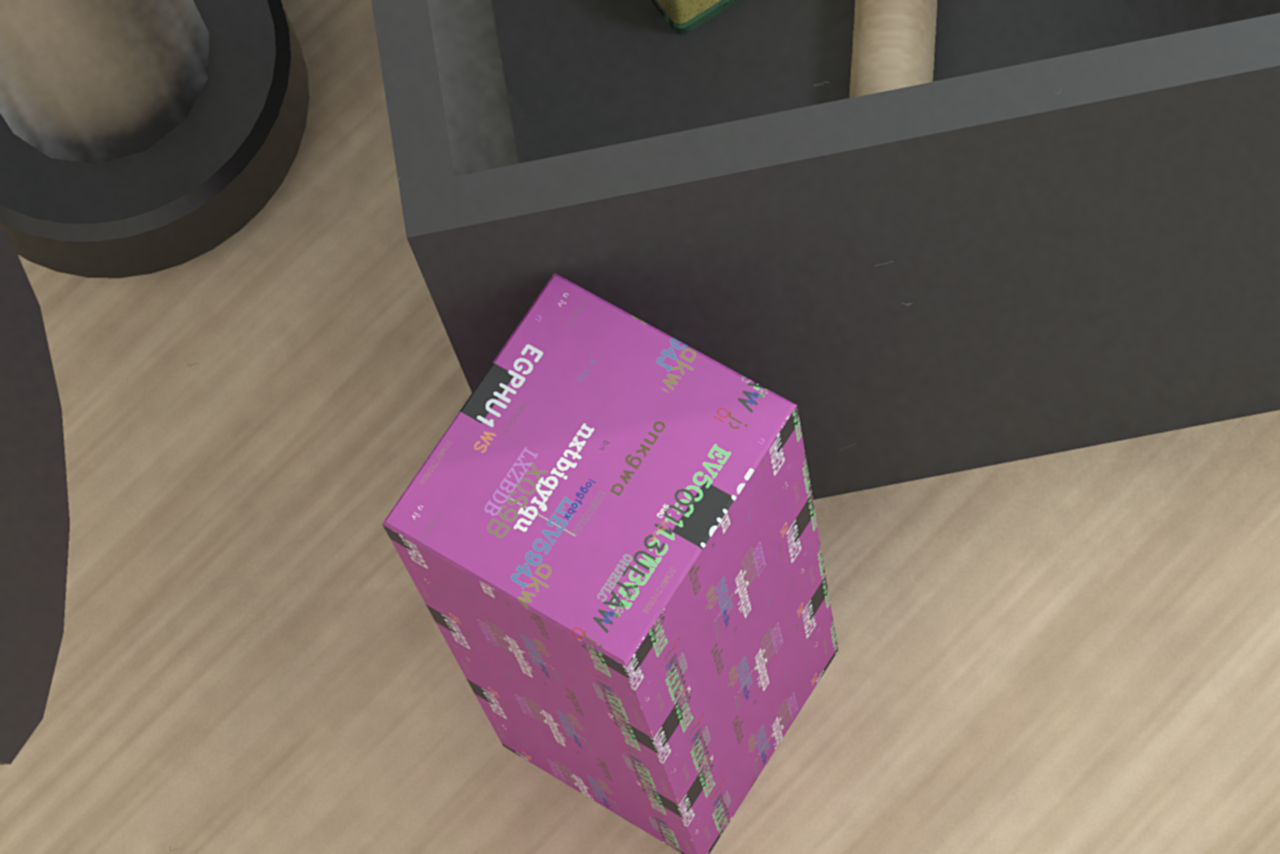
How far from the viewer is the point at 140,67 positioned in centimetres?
92.5

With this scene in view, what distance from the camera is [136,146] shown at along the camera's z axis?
0.956 metres

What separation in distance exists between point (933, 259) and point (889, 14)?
7.12 inches

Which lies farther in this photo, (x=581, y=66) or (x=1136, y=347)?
(x=581, y=66)

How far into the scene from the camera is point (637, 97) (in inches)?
38.75

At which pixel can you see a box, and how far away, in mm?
[625,564], 727 mm

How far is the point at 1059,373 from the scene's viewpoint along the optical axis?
2.860 feet

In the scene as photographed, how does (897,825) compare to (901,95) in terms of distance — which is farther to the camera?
(897,825)

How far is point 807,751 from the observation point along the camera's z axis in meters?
0.902

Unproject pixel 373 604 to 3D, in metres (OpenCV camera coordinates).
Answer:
(-0.079, 0.053, 0.934)

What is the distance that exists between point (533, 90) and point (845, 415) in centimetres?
17.9

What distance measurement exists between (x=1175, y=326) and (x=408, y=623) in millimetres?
243

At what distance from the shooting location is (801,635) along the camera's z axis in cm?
86.0

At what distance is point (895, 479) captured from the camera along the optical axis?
926 millimetres

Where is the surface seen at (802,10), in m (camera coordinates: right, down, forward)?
(0.051, -0.131, 0.989)

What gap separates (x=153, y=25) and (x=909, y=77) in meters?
0.226

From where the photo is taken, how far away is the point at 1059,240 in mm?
791

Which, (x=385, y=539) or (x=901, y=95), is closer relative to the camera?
(x=901, y=95)
